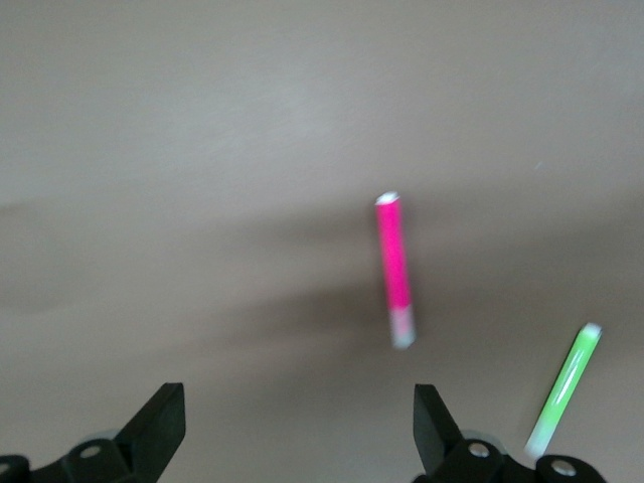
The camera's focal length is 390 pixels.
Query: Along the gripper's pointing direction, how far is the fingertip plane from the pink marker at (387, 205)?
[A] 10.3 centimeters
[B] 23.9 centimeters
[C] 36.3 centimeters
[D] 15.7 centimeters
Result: D
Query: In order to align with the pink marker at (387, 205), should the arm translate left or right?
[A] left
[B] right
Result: B
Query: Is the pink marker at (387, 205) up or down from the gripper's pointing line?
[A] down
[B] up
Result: B
